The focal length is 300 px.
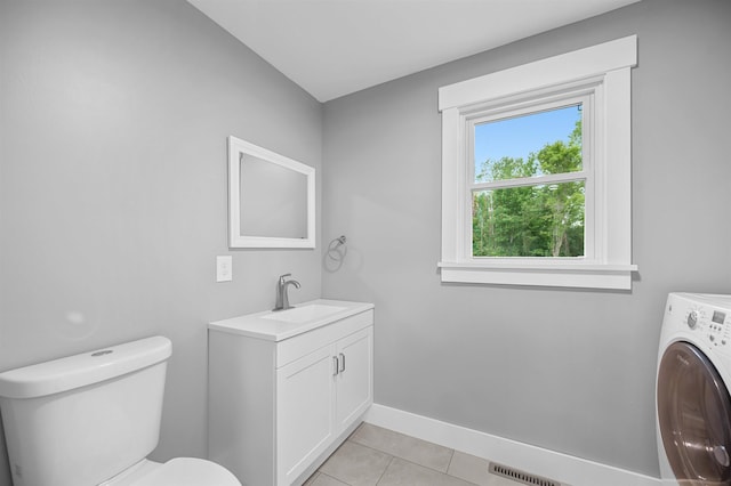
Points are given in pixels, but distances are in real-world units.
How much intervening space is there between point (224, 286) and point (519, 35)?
7.05ft

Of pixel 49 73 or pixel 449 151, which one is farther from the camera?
pixel 449 151

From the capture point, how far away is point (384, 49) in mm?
1807

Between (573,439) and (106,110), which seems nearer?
(106,110)

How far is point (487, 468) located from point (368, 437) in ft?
2.38

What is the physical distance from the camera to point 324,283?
7.79ft

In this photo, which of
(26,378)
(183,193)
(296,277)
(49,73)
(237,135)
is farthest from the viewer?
(296,277)

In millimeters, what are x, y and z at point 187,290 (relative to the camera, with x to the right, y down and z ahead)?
(-852, 227, 1438)

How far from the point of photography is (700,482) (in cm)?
95

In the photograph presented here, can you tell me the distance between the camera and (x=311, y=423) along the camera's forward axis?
1.54 m

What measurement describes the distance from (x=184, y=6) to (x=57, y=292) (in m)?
1.39

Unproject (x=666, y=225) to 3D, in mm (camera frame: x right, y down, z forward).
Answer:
(1411, -83, 1405)

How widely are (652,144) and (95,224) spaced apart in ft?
8.00

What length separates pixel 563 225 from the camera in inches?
67.3

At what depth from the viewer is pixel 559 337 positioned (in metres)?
1.62

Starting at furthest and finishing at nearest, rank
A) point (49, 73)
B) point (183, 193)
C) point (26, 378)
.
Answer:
point (183, 193) > point (49, 73) > point (26, 378)

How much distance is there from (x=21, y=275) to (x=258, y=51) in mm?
1596

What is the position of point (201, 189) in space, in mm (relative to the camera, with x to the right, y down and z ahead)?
(-823, -267, 1506)

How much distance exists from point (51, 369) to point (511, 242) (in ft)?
6.92

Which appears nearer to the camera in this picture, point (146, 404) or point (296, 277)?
point (146, 404)

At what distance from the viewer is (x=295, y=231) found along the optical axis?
2.12 meters

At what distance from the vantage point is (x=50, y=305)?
40.0 inches

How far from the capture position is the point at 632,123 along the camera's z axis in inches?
57.7
